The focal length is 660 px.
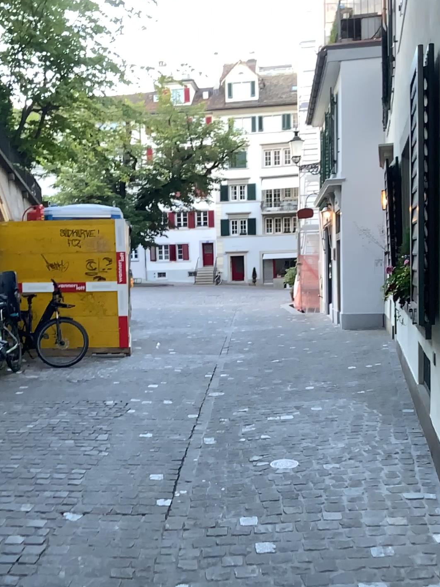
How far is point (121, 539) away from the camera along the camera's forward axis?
3.15 metres

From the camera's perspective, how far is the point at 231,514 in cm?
343

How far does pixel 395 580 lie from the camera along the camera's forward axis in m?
2.60

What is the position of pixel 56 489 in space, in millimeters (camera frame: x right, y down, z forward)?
(-968, 1163, 3868)

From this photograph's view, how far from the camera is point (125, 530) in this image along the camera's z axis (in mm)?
3268

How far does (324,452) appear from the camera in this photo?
14.5 feet

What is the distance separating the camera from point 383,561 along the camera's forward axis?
2765mm

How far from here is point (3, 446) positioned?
4.79 metres

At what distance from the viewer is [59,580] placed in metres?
2.72

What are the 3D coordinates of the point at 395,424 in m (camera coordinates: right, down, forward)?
(1.32, 0.99, 4.97)

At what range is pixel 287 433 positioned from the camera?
4.96 metres

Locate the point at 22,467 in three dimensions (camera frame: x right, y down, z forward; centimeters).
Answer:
(-129, 114, 428)
